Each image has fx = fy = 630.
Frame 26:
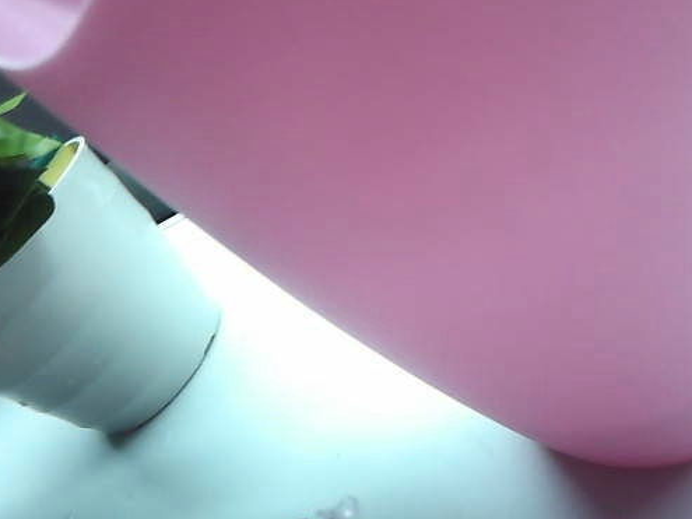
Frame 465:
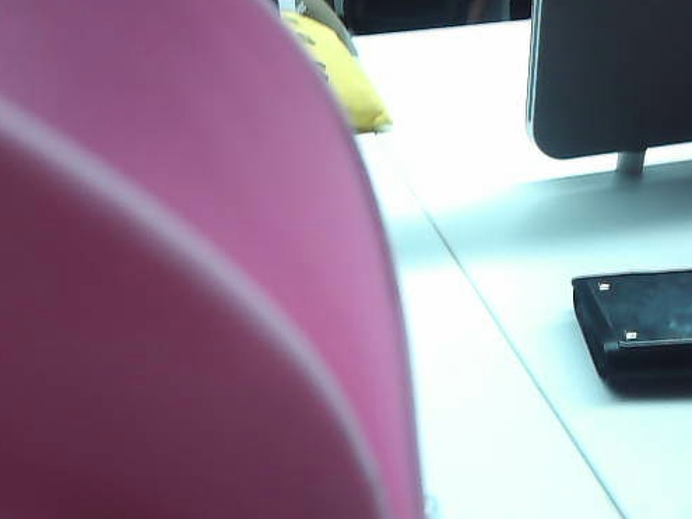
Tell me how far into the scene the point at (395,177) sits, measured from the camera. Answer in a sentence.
It's about 60.0 centimeters away.
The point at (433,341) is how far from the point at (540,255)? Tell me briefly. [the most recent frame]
About 13.0 centimeters.
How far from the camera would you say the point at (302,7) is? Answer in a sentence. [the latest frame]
The depth is 88.4 centimeters.
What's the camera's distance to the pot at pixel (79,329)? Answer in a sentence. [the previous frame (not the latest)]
The depth is 35.0 centimeters.
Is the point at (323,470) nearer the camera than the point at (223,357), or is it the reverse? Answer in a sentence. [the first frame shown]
I'd say the point at (323,470).
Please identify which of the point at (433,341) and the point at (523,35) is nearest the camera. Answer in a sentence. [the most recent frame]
It's the point at (433,341).
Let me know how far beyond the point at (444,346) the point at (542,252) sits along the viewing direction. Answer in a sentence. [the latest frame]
The point at (542,252) is farther by 8.8 centimeters.
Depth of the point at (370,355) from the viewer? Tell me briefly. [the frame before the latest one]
30.1 centimeters.
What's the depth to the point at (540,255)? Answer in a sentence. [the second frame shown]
That's 45.2 centimeters.
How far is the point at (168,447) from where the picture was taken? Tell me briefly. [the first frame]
36.6 centimeters, roughly.
